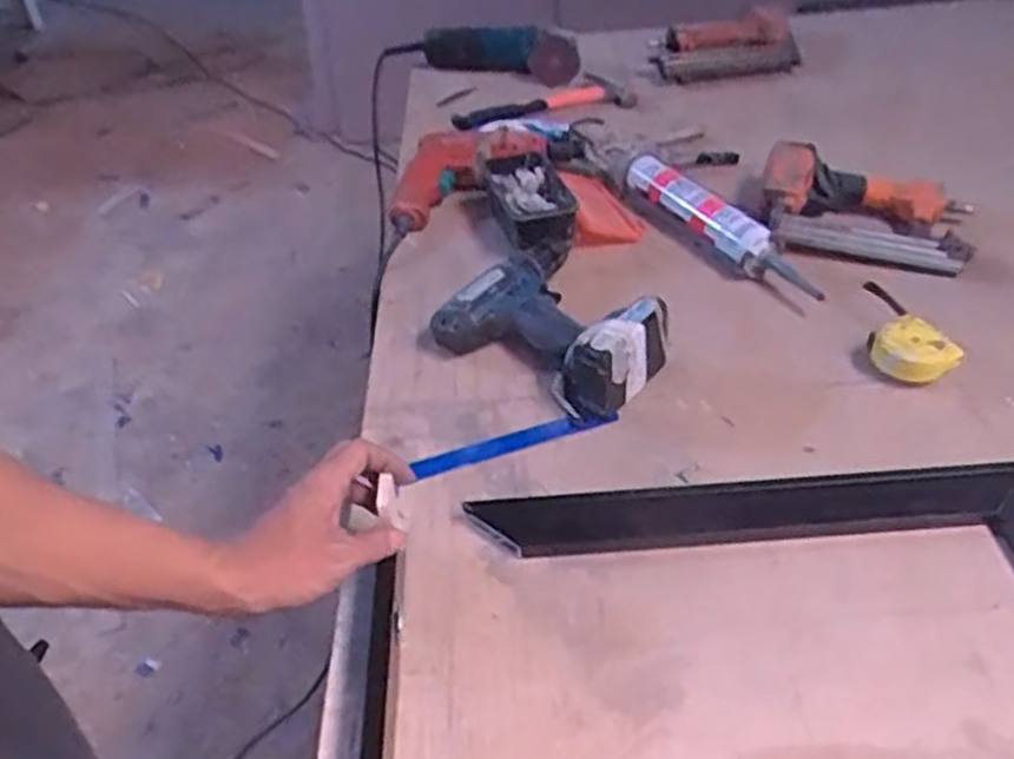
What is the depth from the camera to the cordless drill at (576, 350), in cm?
85.1
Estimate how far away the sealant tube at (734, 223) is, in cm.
98.5
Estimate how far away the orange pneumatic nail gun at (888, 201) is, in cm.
98.8
